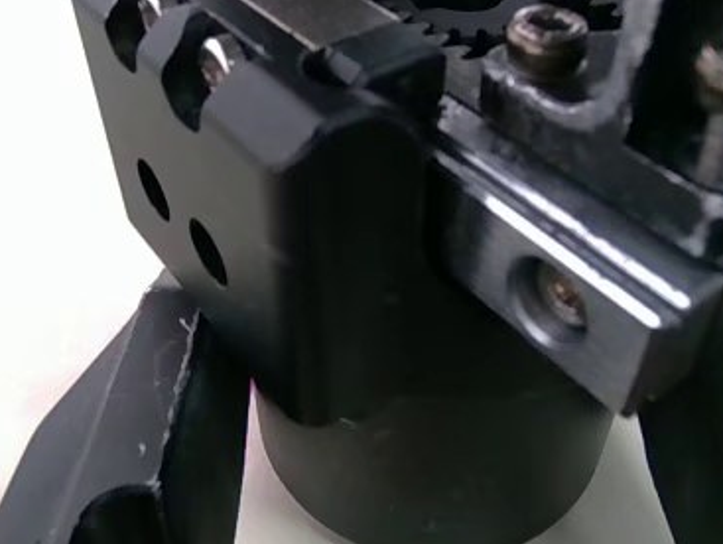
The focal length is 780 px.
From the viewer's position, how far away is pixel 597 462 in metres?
0.09

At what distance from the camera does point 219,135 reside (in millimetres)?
55

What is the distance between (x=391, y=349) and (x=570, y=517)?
0.04m

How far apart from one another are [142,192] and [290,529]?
48 millimetres

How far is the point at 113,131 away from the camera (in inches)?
2.82

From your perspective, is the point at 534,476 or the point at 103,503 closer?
the point at 103,503

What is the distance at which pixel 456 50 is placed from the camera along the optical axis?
6.4 centimetres

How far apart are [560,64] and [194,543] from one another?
4.9 cm

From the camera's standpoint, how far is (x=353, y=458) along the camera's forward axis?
3.29 inches

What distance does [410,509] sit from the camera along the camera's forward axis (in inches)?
3.44

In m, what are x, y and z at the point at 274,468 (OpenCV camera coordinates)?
(-0.010, 0.023, 0.092)

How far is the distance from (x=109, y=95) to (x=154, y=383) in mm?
26

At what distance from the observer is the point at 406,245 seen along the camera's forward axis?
0.198 ft

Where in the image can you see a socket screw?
(538,36)

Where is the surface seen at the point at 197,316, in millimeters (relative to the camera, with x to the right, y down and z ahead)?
(-15, 4, 72)

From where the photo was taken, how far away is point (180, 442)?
6.3cm
